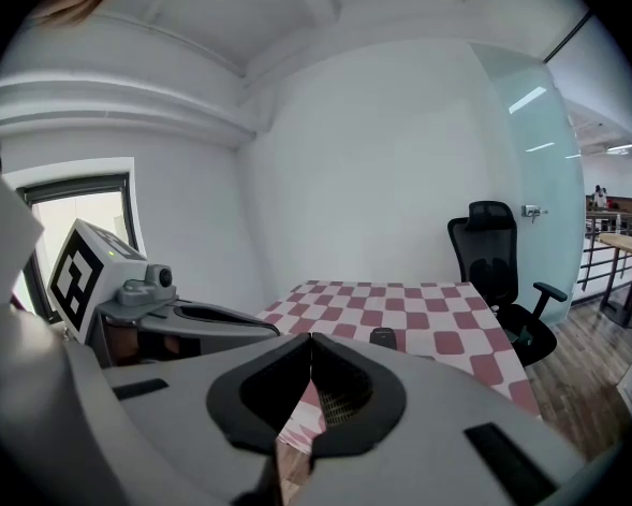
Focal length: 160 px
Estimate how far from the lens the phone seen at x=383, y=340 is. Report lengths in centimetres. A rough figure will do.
31 cm

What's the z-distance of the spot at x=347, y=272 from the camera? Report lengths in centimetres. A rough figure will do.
134 cm

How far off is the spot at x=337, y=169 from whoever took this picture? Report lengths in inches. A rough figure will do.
45 in

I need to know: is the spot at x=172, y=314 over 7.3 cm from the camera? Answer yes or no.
yes

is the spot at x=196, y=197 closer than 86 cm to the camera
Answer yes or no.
no

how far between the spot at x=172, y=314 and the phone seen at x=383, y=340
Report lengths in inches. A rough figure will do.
14 in

